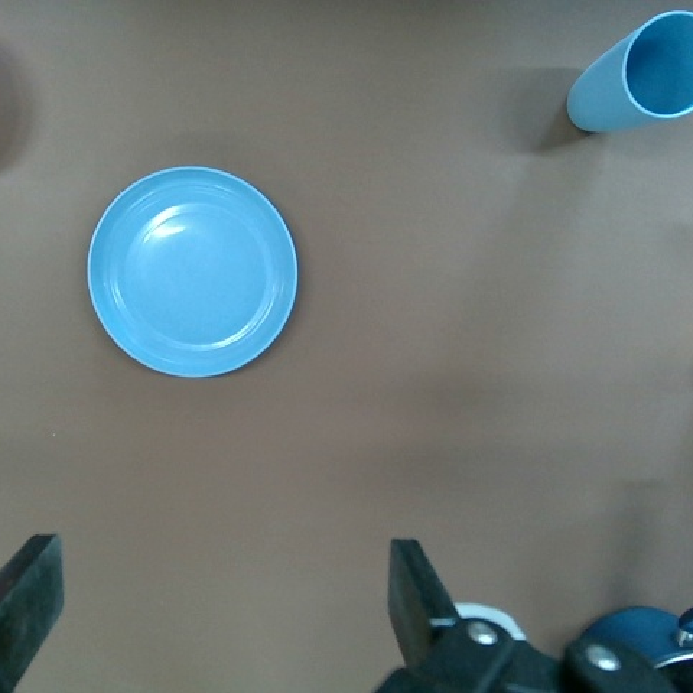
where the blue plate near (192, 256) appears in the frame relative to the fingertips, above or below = Above
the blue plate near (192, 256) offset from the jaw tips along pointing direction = 399 millimetres
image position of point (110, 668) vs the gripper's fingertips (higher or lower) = Lower
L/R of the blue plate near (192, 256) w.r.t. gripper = Left
